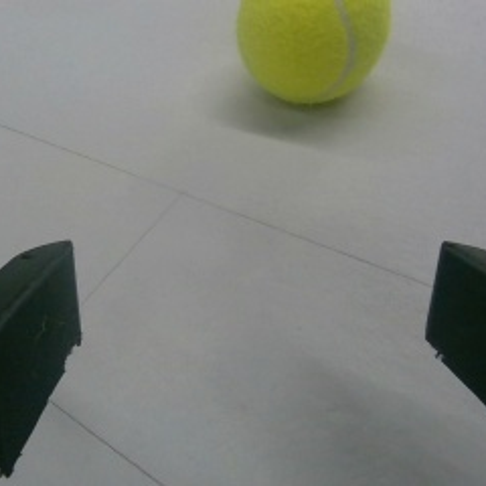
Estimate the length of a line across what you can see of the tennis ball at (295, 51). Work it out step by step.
Physical size ≈ 5.8 cm
Endpoints: (241, 51), (381, 51)
Apparent size = 381 − 241 = 140 px
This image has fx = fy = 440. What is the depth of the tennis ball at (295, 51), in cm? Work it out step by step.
Distance = focal length × physical size / apparent size = 440 × 5.8 / 140 = 18.2 cm
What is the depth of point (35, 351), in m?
0.076
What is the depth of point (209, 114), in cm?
22.0
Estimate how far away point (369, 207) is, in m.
0.169
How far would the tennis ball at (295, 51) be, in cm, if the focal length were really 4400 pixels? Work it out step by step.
Distance = focal length × physical size / apparent size = 4400 × 5.8 / 140 = 182.3 cm
